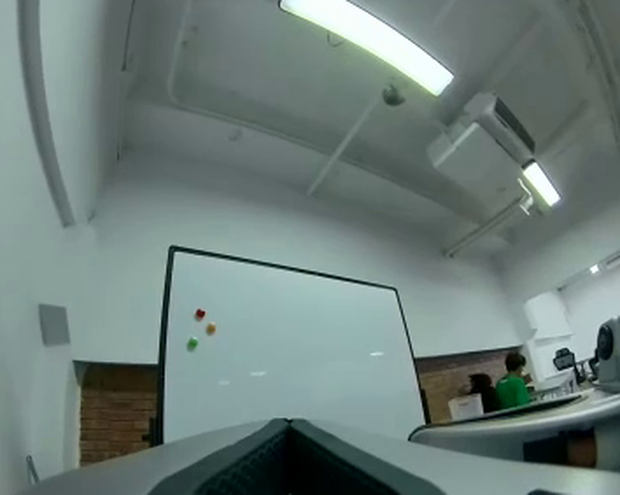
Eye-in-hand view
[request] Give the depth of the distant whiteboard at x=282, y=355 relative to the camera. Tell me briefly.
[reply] Looks like 34.1 inches.
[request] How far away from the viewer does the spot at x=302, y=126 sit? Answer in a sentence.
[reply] It's roughly 88.0 inches from the lens.
